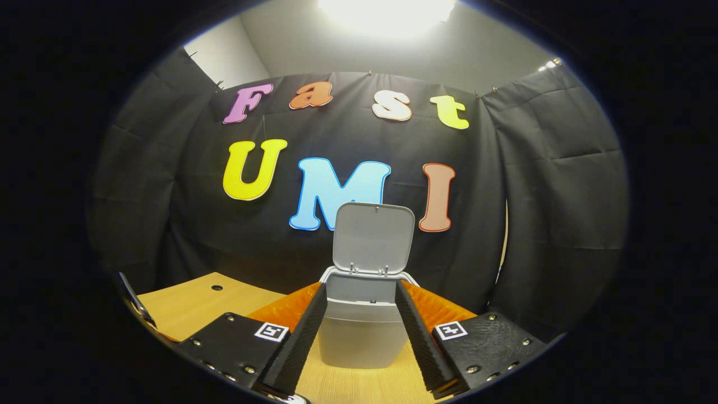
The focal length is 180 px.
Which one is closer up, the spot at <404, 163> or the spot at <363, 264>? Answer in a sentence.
From the camera's viewpoint, the closer of the spot at <404, 163> and the spot at <363, 264> is the spot at <363, 264>.
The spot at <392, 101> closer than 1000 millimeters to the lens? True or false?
True.
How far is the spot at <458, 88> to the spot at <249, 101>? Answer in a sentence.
The distance separating the spot at <458, 88> and the spot at <249, 101> is roughly 1237 millimeters.
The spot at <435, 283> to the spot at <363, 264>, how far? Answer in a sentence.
Measured in 3D, the distance from the spot at <435, 283> to the spot at <363, 264> is 464 millimeters.
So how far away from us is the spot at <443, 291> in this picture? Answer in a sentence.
The spot at <443, 291> appears at a camera distance of 687 millimeters.
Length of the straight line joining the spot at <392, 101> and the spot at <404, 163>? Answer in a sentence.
As the crow flies, the spot at <392, 101> to the spot at <404, 163> is 396 millimeters.
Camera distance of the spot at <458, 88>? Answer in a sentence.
Along the camera's viewing axis, the spot at <458, 88> is 745 millimeters out.
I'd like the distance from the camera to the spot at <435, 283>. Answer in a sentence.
By my estimate, the spot at <435, 283> is 689 millimeters from the camera.
